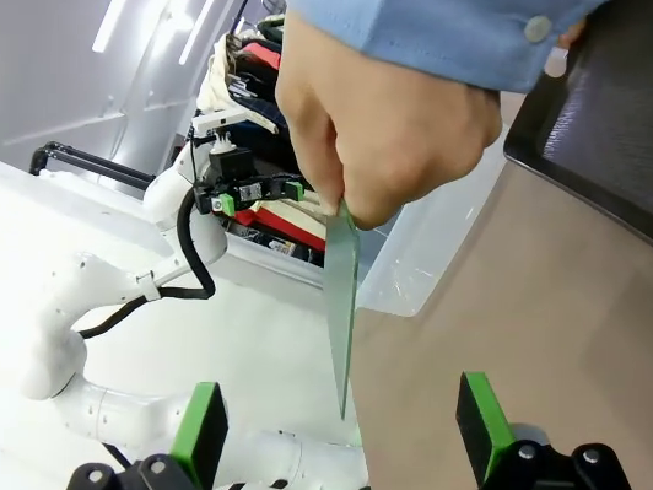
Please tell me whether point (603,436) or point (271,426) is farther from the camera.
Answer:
Point (271,426)
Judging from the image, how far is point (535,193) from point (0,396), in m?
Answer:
2.79m
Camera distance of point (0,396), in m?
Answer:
1.98m
